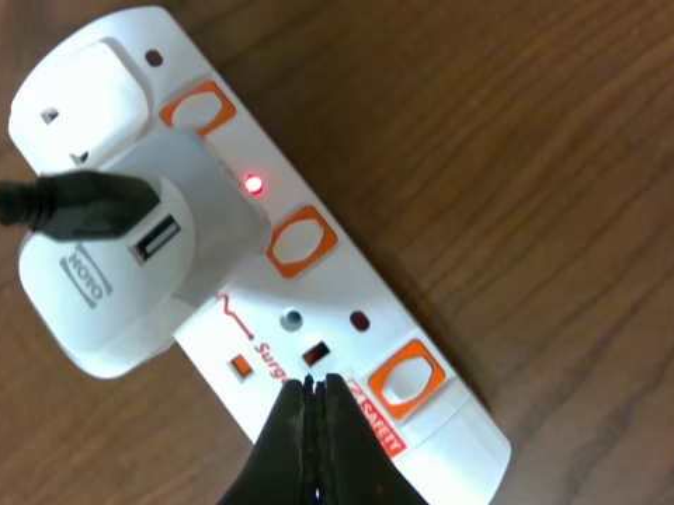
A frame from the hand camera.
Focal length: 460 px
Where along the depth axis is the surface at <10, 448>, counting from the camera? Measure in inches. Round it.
7 in
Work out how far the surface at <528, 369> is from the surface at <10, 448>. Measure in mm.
207 mm
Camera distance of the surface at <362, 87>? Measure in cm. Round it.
17 cm
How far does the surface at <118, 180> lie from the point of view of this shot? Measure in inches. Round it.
4 in
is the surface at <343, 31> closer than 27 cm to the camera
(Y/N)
Y
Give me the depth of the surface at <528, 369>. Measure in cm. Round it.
16 cm
